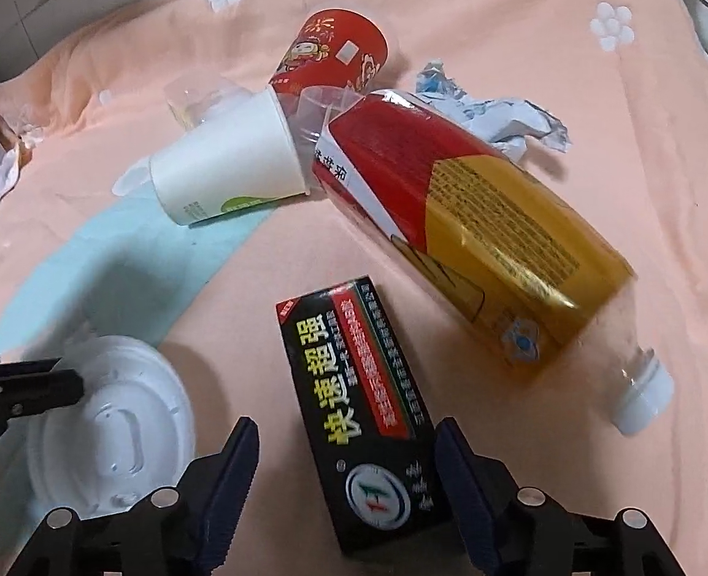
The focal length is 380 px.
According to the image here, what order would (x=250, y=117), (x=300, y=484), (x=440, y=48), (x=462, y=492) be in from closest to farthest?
(x=462, y=492)
(x=300, y=484)
(x=250, y=117)
(x=440, y=48)

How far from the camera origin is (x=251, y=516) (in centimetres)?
12.5

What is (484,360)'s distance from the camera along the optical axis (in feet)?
0.51

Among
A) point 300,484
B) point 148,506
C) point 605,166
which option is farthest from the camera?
point 605,166

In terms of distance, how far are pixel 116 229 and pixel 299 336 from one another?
19.1 cm

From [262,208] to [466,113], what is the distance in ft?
0.47

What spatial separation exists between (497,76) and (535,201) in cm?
21.7

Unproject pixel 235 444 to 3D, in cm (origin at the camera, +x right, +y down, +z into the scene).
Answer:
(-3.3, 4.3, 9.5)

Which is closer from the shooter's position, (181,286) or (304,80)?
(181,286)

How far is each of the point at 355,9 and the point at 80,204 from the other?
290mm

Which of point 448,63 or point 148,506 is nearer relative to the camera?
point 148,506

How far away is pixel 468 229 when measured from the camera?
12.3 centimetres

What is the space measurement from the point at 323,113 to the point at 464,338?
13.3cm

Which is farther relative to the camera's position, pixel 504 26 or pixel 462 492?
pixel 504 26

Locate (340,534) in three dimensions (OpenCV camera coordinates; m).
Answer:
(-0.004, 0.080, 0.104)

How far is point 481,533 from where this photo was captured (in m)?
0.07

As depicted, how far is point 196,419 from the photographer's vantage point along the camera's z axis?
15.1cm

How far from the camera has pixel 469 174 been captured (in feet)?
0.42

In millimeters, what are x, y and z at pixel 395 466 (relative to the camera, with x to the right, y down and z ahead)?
(14, 59, 115)

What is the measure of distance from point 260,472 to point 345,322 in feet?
0.23

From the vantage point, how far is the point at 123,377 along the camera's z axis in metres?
0.15

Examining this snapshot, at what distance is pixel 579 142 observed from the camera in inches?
8.95

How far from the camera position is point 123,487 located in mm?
122
